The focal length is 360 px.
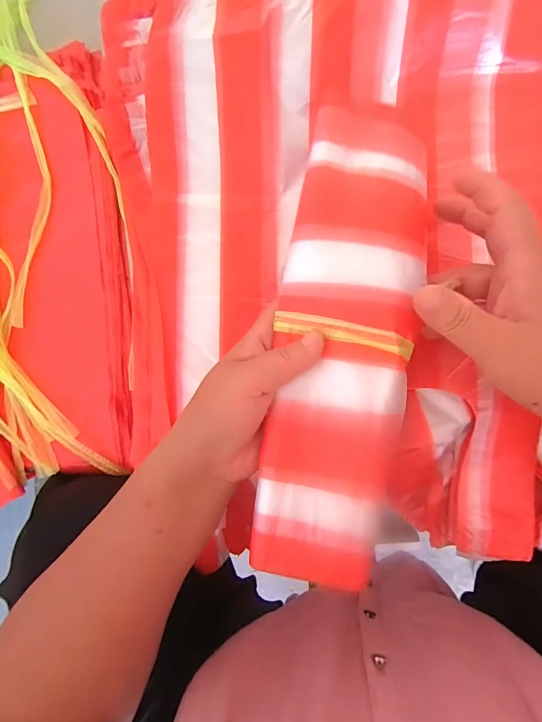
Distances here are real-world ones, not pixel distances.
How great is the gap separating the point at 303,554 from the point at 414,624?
0.172 metres

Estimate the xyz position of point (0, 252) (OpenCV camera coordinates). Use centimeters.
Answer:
(-29.2, -11.7, 39.0)

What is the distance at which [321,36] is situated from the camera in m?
0.268

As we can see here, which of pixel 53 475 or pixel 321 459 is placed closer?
pixel 321 459

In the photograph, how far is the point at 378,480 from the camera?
0.224 meters

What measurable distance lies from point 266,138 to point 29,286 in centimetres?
29.8

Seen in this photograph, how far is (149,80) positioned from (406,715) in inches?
19.29

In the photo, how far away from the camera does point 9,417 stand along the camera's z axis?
38.8cm

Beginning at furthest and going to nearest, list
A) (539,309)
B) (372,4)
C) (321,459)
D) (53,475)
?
(53,475) → (372,4) → (321,459) → (539,309)

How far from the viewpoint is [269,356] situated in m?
0.218

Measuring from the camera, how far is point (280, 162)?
0.991ft

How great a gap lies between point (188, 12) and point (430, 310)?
0.978ft

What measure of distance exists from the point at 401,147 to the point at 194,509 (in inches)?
10.95

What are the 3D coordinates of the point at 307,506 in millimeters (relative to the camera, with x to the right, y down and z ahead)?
(23, 92, 227)

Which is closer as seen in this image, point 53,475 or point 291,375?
point 291,375

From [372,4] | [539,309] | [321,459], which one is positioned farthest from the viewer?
[372,4]

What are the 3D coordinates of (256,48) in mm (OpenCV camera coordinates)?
(-11, -236, 272)

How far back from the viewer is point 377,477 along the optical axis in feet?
0.736

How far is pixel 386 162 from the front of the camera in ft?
0.772

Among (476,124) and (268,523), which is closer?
(268,523)

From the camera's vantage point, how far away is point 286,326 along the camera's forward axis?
0.768ft

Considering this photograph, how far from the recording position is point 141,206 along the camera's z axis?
306 mm

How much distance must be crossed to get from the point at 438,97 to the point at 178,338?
0.924 ft
